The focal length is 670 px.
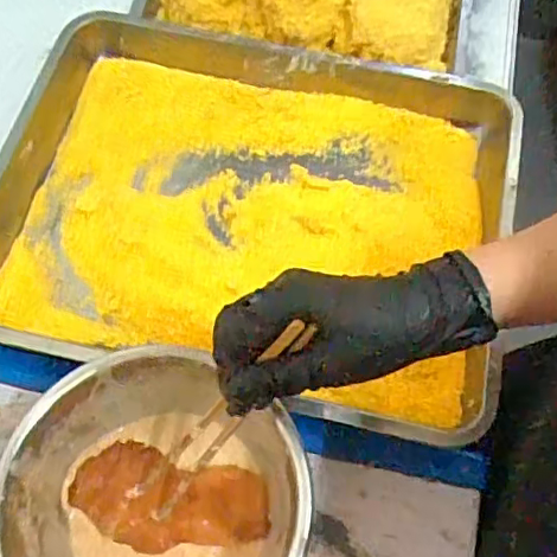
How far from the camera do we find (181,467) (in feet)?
1.71

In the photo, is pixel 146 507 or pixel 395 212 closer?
pixel 146 507

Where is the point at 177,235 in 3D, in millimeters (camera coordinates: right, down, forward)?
(-92, -39, 607)

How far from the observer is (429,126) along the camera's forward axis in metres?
0.66

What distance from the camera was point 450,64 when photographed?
2.346 ft

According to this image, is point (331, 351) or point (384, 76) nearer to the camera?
point (331, 351)

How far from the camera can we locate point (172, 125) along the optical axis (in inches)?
25.78

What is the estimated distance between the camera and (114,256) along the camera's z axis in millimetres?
589

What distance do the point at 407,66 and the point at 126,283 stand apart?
0.34 m

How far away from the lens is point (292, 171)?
25.38 inches

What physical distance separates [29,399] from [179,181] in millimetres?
235

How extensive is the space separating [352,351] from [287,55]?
1.315 ft

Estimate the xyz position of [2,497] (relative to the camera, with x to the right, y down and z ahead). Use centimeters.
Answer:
(-17.0, 13.4, 42.0)

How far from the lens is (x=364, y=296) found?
372 mm

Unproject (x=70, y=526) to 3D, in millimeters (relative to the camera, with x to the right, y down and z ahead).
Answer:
(-150, 179, 492)

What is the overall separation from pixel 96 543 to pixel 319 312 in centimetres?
26.2

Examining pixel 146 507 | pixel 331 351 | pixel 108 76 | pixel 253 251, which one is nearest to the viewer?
pixel 331 351

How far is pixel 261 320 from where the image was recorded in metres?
0.36

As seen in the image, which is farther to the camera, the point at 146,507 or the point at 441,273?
the point at 146,507

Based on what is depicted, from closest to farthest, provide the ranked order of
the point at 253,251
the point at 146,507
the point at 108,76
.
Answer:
the point at 146,507
the point at 253,251
the point at 108,76

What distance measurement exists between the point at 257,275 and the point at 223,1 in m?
0.33

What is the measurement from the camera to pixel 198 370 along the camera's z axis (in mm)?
473

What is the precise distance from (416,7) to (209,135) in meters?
0.29
